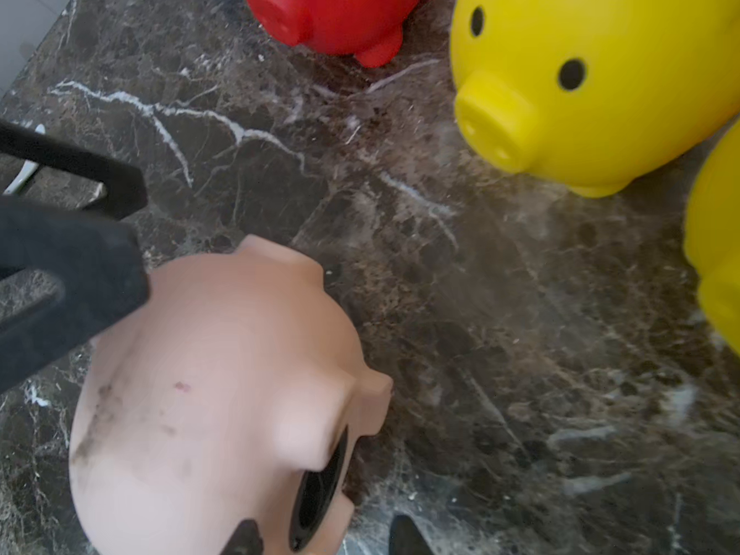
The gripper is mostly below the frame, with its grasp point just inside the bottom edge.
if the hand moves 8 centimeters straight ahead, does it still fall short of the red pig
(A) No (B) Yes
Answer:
B
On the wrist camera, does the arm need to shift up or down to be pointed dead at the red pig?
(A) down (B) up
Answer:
B
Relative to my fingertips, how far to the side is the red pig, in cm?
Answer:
right: 0.6 centimeters
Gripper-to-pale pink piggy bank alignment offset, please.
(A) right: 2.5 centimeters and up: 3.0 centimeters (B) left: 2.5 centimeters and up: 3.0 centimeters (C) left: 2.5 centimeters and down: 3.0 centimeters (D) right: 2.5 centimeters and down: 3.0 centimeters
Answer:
B
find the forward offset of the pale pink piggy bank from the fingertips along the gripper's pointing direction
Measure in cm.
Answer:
1.6 centimeters
